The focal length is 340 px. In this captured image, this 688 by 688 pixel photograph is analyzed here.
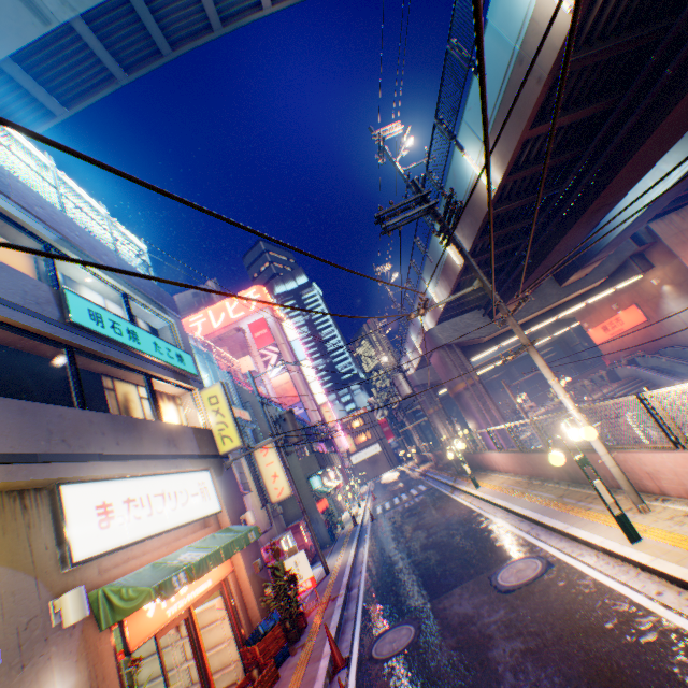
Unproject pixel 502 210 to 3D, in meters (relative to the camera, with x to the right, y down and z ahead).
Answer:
(6.05, -5.10, 13.12)

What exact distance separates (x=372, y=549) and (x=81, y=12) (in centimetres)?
2542

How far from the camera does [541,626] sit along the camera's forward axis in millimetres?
5840

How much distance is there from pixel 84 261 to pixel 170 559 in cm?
718

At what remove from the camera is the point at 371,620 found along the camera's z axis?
909 cm

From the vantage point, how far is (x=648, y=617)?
195 inches

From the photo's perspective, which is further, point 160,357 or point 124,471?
point 160,357

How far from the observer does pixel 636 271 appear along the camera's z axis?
25156 mm

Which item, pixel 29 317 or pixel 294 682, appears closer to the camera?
pixel 29 317

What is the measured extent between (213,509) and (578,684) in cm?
888

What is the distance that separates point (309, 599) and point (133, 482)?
349 inches

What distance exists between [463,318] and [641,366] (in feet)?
51.7

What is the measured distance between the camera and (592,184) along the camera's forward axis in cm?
1213

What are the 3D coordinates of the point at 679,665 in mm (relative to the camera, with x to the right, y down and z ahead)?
(3986, 3821, 4082)

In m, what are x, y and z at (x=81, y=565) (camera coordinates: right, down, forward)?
(-4.32, 3.65, 5.66)

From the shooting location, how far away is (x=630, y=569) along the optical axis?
20.0 ft

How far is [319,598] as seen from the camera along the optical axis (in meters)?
11.8

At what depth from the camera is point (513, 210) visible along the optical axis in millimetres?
14219

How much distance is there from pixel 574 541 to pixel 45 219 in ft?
48.6

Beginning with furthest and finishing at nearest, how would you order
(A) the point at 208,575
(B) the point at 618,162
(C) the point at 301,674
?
1. (B) the point at 618,162
2. (A) the point at 208,575
3. (C) the point at 301,674

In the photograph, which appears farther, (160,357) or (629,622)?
(160,357)

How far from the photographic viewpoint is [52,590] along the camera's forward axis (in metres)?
5.07

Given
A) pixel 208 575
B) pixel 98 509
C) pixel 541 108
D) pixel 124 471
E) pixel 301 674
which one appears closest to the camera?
pixel 98 509
